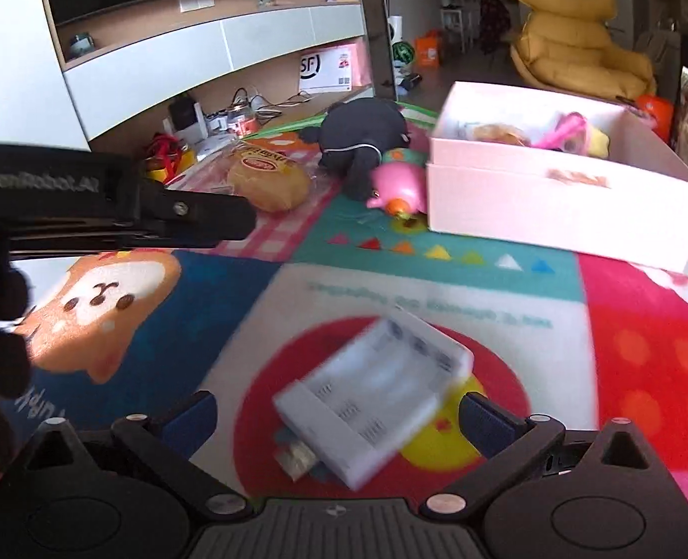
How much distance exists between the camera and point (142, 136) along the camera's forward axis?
109.9 centimetres

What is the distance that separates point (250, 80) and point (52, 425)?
6.012ft

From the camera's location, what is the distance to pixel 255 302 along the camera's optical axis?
0.23 metres

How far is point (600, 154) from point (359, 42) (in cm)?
188.2

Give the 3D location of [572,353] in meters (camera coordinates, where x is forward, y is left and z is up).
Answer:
(0.162, -0.117, -0.036)

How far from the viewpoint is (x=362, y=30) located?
1.79m

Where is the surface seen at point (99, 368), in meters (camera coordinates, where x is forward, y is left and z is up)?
(0.196, 0.155, -0.054)

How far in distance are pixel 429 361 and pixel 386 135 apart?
0.20 m

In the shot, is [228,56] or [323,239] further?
[228,56]

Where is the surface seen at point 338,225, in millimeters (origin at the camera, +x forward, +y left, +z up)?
(277, 4, 40)

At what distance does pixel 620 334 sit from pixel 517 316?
0.06 m

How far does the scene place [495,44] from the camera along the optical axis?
3.08m

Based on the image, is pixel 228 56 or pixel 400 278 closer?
pixel 400 278

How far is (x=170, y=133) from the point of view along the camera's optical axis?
1.20 metres

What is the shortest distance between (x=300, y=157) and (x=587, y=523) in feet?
1.34

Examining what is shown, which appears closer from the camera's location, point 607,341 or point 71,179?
point 71,179

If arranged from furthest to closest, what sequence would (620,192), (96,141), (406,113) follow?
(96,141)
(406,113)
(620,192)

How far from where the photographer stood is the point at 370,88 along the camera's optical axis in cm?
198.0

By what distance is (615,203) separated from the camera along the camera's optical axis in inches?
7.37

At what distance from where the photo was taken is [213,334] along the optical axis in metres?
0.21

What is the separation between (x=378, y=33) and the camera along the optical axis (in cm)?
201.3

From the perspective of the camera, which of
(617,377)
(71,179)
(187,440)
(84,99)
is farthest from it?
(84,99)

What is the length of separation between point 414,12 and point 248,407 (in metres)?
4.55
